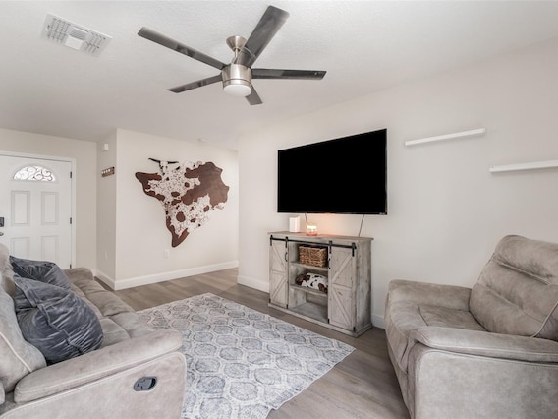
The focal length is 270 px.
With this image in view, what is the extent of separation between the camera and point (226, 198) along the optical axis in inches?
212

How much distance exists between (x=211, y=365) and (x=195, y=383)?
219 mm

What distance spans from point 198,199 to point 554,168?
4540 mm

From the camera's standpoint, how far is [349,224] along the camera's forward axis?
308 cm

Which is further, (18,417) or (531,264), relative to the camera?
(531,264)

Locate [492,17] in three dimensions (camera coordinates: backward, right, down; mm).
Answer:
(-1736, 1375, -1234)

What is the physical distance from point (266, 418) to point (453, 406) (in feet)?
3.19

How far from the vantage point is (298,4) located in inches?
63.9

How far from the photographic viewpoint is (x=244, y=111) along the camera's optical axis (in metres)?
3.40

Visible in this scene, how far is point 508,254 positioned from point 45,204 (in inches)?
230

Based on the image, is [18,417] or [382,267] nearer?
[18,417]

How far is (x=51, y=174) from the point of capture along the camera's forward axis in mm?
4416

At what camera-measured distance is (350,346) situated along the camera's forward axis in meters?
2.38

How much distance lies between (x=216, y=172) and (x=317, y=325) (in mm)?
3441

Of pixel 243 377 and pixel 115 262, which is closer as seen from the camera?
pixel 243 377

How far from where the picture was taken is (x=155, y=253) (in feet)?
14.6

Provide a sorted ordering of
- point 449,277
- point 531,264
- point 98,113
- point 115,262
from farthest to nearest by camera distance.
point 115,262, point 98,113, point 449,277, point 531,264

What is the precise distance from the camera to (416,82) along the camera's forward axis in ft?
8.48

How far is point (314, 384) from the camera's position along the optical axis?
1.87m

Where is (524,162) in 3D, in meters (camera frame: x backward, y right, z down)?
(-2.04, 1.85, -0.35)

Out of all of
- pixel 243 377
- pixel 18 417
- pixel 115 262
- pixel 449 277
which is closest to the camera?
pixel 18 417

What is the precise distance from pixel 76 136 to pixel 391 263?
506cm

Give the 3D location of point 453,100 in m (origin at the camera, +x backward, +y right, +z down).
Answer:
(-2.38, 1.54, -0.96)
